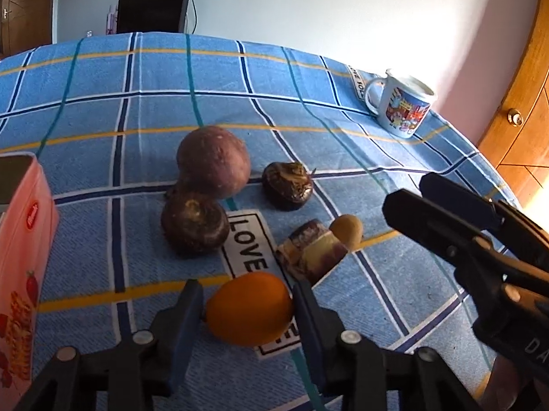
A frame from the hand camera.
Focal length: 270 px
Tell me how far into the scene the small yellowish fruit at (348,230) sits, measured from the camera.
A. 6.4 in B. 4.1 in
A

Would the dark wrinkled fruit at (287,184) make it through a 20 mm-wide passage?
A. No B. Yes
A

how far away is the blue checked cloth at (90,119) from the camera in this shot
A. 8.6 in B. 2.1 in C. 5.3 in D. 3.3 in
A

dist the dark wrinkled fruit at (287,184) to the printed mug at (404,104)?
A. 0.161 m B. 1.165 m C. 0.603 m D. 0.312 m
D

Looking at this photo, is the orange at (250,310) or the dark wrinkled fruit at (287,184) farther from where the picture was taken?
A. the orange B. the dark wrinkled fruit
B

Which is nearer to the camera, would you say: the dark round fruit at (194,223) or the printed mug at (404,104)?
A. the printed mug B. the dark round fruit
B

